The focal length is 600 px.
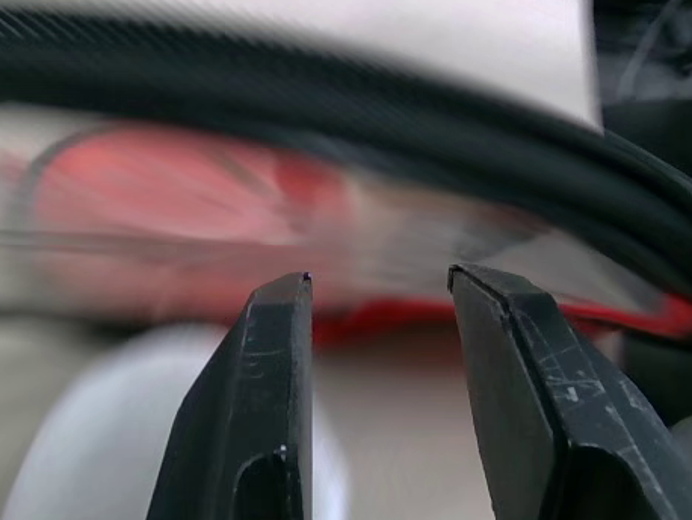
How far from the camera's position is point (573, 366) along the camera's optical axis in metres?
0.071

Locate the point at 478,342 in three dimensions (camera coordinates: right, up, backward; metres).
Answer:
(0.019, -0.012, -0.090)

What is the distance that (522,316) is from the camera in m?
0.078

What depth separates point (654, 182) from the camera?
0.396 feet

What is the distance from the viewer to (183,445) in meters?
0.063

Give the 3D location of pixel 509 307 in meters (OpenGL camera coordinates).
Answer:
(0.022, -0.006, -0.081)

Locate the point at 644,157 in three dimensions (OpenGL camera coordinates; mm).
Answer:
(60, 21, -121)

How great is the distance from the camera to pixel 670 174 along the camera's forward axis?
0.401 ft

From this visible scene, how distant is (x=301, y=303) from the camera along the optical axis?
0.278 feet

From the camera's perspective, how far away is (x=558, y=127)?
0.114m

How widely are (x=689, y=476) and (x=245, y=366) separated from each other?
0.158 ft

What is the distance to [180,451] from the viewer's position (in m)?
0.063

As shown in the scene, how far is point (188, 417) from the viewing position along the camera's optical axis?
66 millimetres
